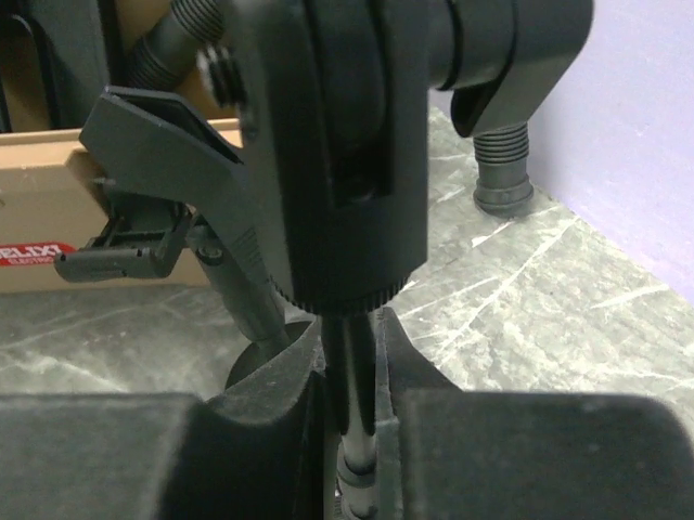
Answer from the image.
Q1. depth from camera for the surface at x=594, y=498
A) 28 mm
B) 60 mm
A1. A

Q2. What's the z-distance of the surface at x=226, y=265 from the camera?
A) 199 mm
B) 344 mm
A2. A

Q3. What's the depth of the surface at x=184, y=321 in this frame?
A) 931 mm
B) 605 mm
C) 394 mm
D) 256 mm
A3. C

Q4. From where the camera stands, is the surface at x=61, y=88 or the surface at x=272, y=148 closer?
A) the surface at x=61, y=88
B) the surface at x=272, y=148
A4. B

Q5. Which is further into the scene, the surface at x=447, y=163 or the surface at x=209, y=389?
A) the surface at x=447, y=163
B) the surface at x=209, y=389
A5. A

